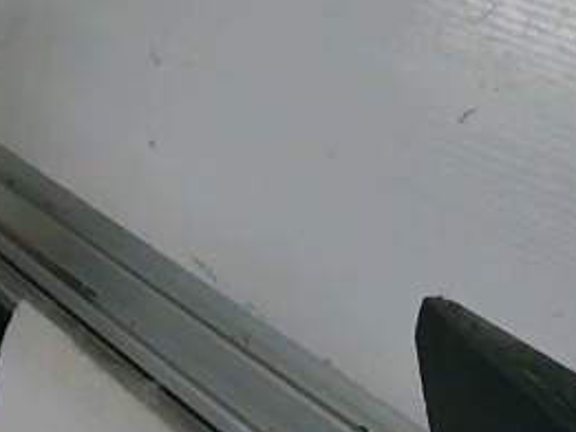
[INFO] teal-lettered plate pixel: Teal-lettered plate not found.
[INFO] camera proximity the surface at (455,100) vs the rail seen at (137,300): The surface at (455,100).
